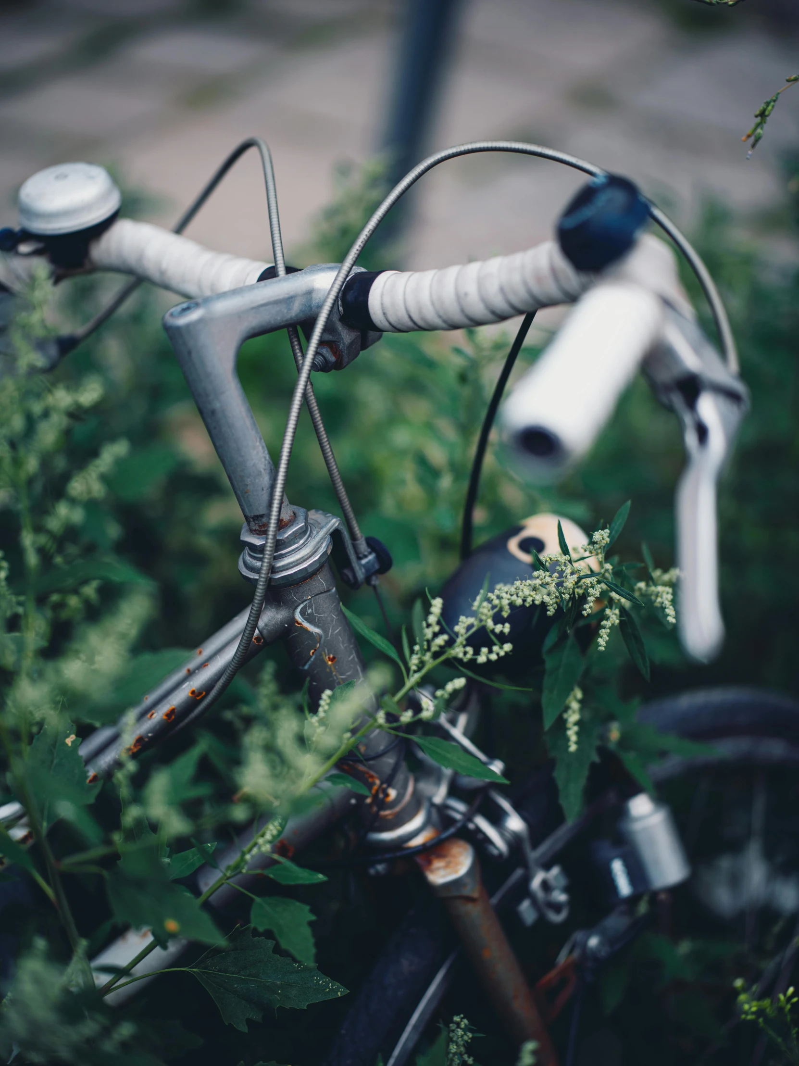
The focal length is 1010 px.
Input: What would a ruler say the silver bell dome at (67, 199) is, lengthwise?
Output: about 1.8 inches
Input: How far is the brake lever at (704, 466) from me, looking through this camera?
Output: about 15.5 inches
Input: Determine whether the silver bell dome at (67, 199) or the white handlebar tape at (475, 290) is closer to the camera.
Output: the white handlebar tape
